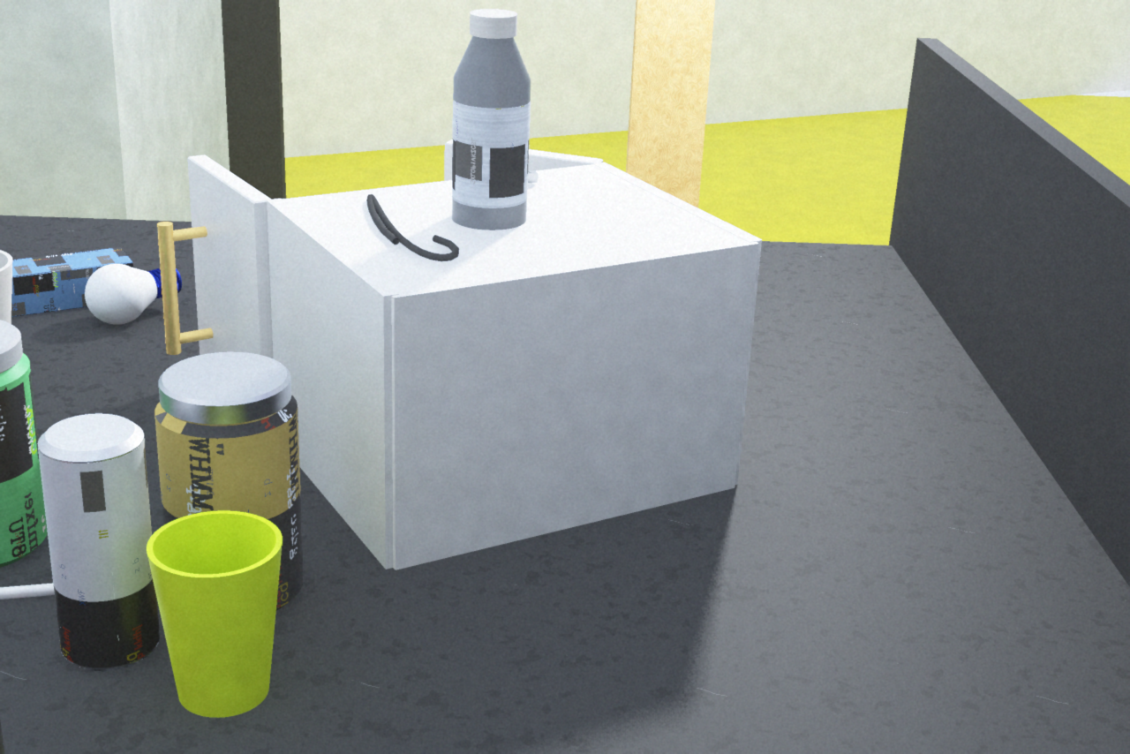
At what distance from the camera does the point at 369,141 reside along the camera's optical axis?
14.074 feet

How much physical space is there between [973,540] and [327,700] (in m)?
0.445

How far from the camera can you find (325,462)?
0.982m

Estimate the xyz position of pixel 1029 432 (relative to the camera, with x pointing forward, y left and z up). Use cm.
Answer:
(111.9, -35.3, -4.2)

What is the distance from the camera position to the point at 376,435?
888mm

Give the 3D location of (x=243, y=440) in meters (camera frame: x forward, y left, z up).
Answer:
(0.802, 0.175, -0.034)

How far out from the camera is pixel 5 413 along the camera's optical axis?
0.860m

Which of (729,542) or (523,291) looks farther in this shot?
(729,542)

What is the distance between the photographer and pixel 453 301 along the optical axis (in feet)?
2.824

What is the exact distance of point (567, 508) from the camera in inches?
37.89

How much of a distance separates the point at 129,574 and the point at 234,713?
0.093 meters

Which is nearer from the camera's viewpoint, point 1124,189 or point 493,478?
point 493,478

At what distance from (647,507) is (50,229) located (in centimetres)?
79.0

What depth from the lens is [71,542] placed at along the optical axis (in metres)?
0.767

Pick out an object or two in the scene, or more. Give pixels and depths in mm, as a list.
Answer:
- bulb (123, 292): 1232 mm

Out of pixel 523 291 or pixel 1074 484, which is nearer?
pixel 523 291

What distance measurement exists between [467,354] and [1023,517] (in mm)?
409

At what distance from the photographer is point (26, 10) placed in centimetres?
203.2
